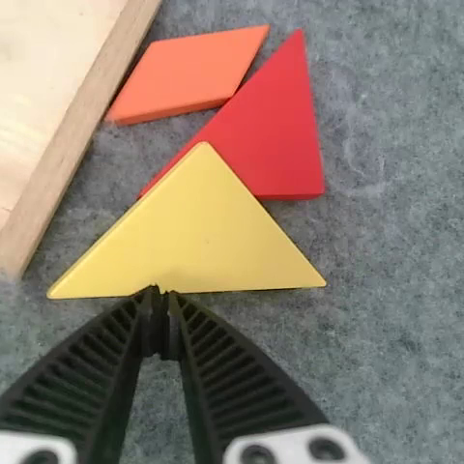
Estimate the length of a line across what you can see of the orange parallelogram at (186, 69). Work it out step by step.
Actual size ~ 2.7 cm
Edges: (180, 37), (195, 111)
Size in the image = sqrt((195 - 180)**2 + (111 - 37)**2) = 76 px
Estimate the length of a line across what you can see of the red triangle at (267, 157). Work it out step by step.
Actual size ~ 4.6 cm
Edges: (219, 111), (310, 198)
Size in the image = sqrt((310 - 219)**2 + (198 - 111)**2) = 126 px
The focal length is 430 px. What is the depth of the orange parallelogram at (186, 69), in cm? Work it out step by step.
Depth = focal length * actual size / size in the image = 430 * 2.7 / 76 = 15.3 cm
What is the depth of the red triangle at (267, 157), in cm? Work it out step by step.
Depth = focal length * actual size / size in the image = 430 * 4.6 / 126 = 15.7 cm
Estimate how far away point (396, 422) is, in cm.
16.6
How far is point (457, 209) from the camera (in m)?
0.190
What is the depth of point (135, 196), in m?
0.153
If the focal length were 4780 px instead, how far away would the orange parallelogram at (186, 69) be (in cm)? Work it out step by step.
Depth = focal length * actual size / size in the image = 4780 * 2.7 / 76 = 169.8 cm
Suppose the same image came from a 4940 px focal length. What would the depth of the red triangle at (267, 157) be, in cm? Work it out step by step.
Depth = focal length * actual size / size in the image = 4940 * 4.6 / 126 = 180.3 cm
